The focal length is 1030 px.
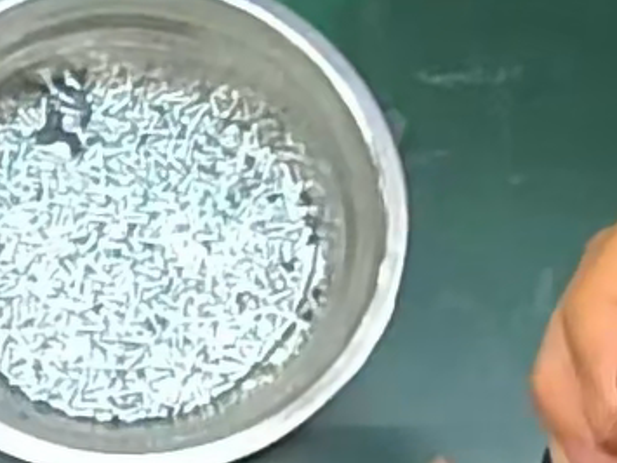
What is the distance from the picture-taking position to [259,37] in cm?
36.5

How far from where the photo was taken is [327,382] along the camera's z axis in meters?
0.31

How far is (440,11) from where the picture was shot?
0.44m

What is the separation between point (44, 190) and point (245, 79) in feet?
0.27

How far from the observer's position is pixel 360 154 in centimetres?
34.8

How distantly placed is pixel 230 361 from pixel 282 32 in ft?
0.37

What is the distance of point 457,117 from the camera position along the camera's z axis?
1.397ft

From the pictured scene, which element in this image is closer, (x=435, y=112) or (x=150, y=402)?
(x=150, y=402)

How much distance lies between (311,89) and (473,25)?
110 mm

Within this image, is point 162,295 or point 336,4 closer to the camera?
point 162,295

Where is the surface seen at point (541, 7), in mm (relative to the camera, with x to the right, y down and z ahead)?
(92, -90, 434)

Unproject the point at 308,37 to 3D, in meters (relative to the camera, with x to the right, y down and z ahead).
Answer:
(0.000, -0.065, 0.350)

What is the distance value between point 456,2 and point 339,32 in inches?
1.91

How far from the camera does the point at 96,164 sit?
36.6 cm

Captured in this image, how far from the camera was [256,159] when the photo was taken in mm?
380

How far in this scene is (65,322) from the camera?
0.34 m

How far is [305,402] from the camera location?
1.010 ft

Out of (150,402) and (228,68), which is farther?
(228,68)

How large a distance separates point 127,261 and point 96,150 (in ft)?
0.15

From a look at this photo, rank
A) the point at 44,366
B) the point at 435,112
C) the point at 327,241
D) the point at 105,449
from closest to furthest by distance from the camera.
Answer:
the point at 105,449 < the point at 44,366 < the point at 327,241 < the point at 435,112

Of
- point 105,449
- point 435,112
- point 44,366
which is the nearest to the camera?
point 105,449

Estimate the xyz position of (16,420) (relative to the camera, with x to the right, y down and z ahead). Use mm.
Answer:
(-85, 56, 295)

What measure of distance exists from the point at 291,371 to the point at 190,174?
8.8 cm
